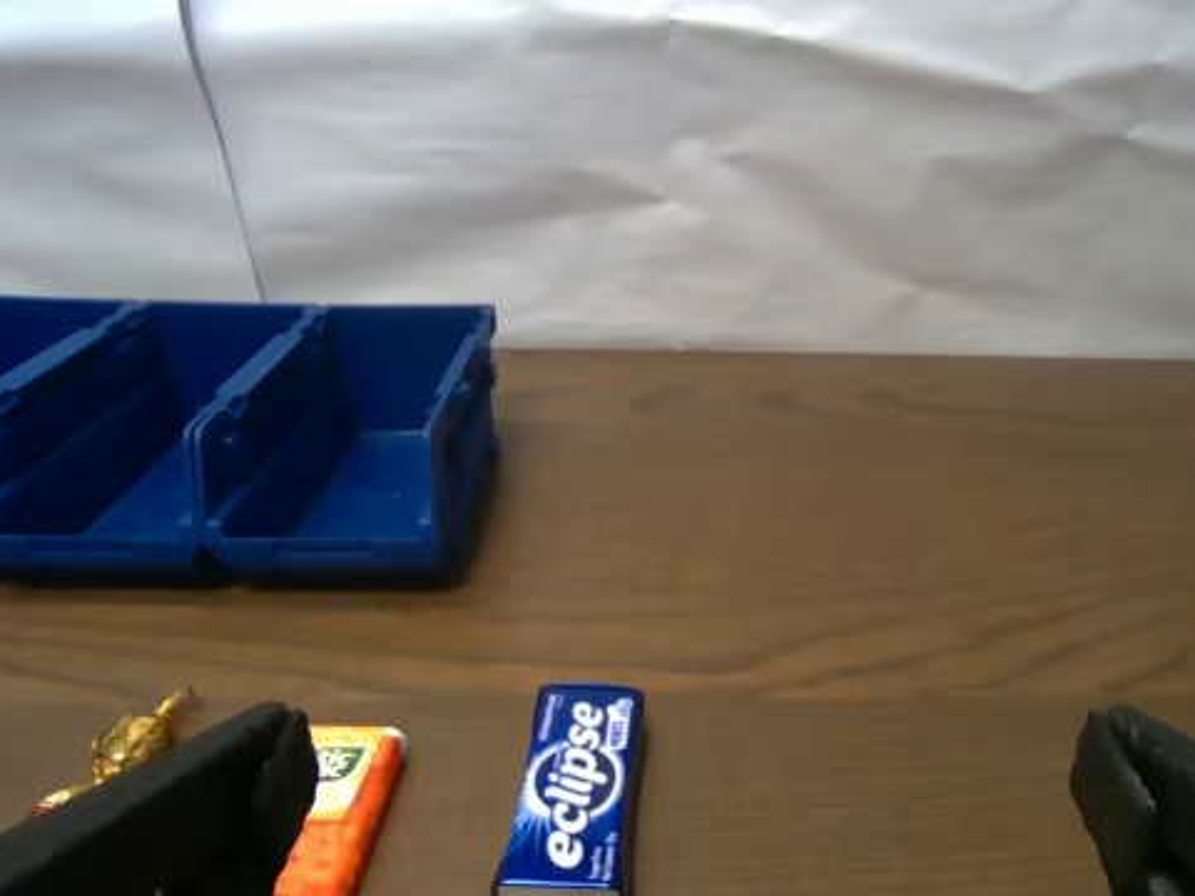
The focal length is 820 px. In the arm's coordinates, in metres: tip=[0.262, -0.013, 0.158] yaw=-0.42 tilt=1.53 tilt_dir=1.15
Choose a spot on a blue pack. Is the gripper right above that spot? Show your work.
Blue pack: pixel (573, 790)
Going straight down, the gripper lands: below the image
Offset right in the image ~ -0.040 m
Offset up in the image ~ 0.098 m
Image right, in the arm's axes = (cos(yaw), sin(yaw)) = (cos(-0.42), sin(-0.42)) = (0.913, -0.408)
Image up, in the arm's axes = (-sin(yaw), cos(yaw)) = (0.408, 0.913)
Move = offset right * image right + offset up * image up = -0.040 * (0.913, -0.408) + 0.098 * (0.408, 0.913) = (0.003, 0.106) m
Goal = tip + move = (0.262, -0.013) + (0.003, 0.106) = (0.265, 0.093) m
Distance to move = sqrt(0.003**2 + 0.106**2) = 0.106 m
Lined up (within 0.02 m)? 0.106 >= 0.02, so no
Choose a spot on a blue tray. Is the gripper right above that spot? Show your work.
Blue tray: pixel (215, 449)
Going straight down, the gripper lands: below the image
Offset right in the image ~ -0.210 m
Offset up in the image ~ 0.223 m
Image right, in the arm's axes = (cos(yaw), sin(yaw)) = (cos(-0.42), sin(-0.42)) = (0.913, -0.408)
Image up, in the arm's axes = (-sin(yaw), cos(yaw)) = (0.408, 0.913)
Move = offset right * image right + offset up * image up = -0.210 * (0.913, -0.408) + 0.223 * (0.408, 0.913) = (-0.101, 0.289) m
Goal = tip + move = (0.262, -0.013) + (-0.101, 0.289) = (0.161, 0.276) m
Distance to move = sqrt((-0.101)**2 + 0.289**2) = 0.306 m
Lined up (within 0.02 m)? 0.306 >= 0.02, so no
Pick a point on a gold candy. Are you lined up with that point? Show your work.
Gold candy: pixel (145, 732)
Going straight down, the gripper lands: below the image
Offset right in the image ~ -0.197 m
Offset up in the image ~ 0.122 m
Image right, in the arm's axes = (cos(yaw), sin(yaw)) = (cos(-0.42), sin(-0.42)) = (0.913, -0.408)
Image up, in the arm's axes = (-sin(yaw), cos(yaw)) = (0.408, 0.913)
Move = offset right * image right + offset up * image up = -0.197 * (0.913, -0.408) + 0.122 * (0.408, 0.913) = (-0.130, 0.192) m
Goal = tip + move = (0.262, -0.013) + (-0.130, 0.192) = (0.132, 0.179) m
Distance to move = sqrt((-0.130)**2 + 0.192**2) = 0.232 m
Lined up (within 0.02 m)? 0.232 >= 0.02, so no
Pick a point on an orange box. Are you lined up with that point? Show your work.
Orange box: pixel (357, 777)
Going straight down, the gripper lands: below the image
Offset right in the image ~ -0.113 m
Offset up in the image ~ 0.104 m
Image right, in the arm's axes = (cos(yaw), sin(yaw)) = (cos(-0.42), sin(-0.42)) = (0.913, -0.408)
Image up, in the arm's axes = (-sin(yaw), cos(yaw)) = (0.408, 0.913)
Move = offset right * image right + offset up * image up = -0.113 * (0.913, -0.408) + 0.104 * (0.408, 0.913) = (-0.061, 0.141) m
Goal = tip + move = (0.262, -0.013) + (-0.061, 0.141) = (0.201, 0.128) m
Distance to move = sqrt((-0.061)**2 + 0.141**2) = 0.154 m
Lined up (within 0.02 m)? 0.154 >= 0.02, so no
